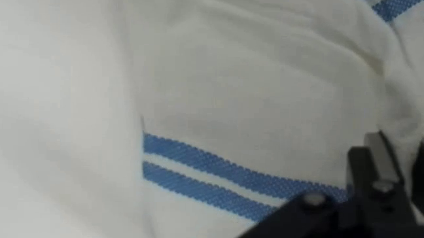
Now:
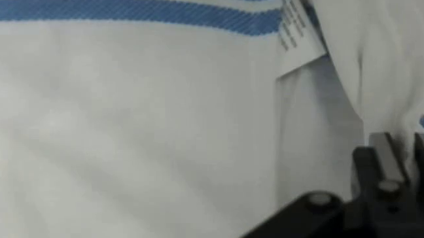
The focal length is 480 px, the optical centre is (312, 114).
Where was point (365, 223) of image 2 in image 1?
on the gripper
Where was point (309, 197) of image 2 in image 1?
on the gripper
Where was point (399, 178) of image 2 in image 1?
on the gripper
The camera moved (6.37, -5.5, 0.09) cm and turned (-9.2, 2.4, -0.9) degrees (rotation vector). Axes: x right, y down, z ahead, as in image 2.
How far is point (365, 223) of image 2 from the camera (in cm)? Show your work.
In image 1: it moves with the camera, so can't triangulate
Estimated depth ≈ 12.2 cm
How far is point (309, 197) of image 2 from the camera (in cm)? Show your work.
In image 1: it moves with the camera, so can't triangulate
Estimated depth ≈ 12.4 cm
